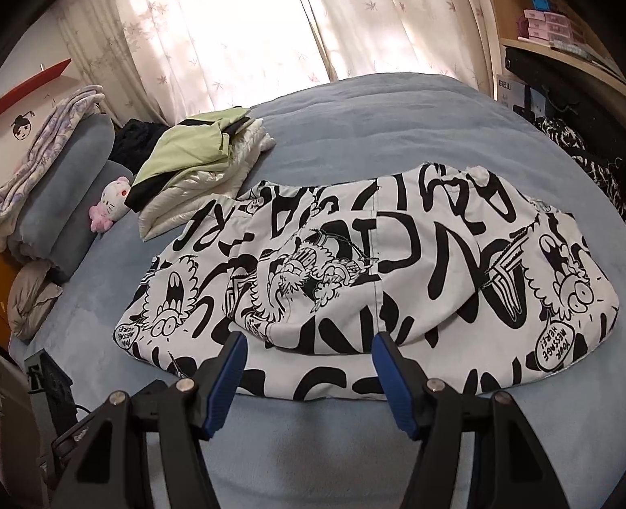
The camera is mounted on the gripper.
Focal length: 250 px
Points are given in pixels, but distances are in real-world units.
Q1. How far is it from pixel (x=303, y=264) over to pixel (x=215, y=278)?
A1. 0.128 meters

Q2. what is the distance from camera to pixel (x=145, y=175) minus the distance to pixel (x=215, y=278)
A2. 0.117 meters

Q3. So which is further, pixel (x=303, y=264) or pixel (x=98, y=304)?
A3. Pixel (x=98, y=304)

Q4. Estimate, in the real 3D scene, the distance from pixel (x=145, y=175) to pixel (x=98, y=304).
A4. 0.285 meters

Q5. how far away is pixel (x=245, y=474) from the camera in this shot
A5. 0.132 meters

Q6. I need to know which is nearer the camera, pixel (x=198, y=83) or pixel (x=406, y=124).
A6. Pixel (x=406, y=124)

Q7. How far apart, point to point, are pixel (x=406, y=124) and pixel (x=245, y=474)?
A7. 0.625 meters

